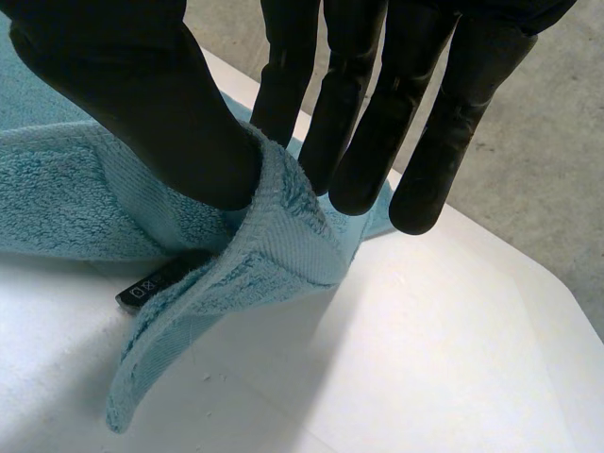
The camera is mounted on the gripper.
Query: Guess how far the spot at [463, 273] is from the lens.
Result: 42.4 centimetres.
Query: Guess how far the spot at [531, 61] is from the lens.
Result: 53.4 centimetres.
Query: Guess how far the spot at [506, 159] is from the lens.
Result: 58.9 centimetres.
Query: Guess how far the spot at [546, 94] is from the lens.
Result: 54.1 centimetres.
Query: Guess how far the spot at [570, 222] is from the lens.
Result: 58.6 centimetres.
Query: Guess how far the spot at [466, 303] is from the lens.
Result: 36.3 centimetres.
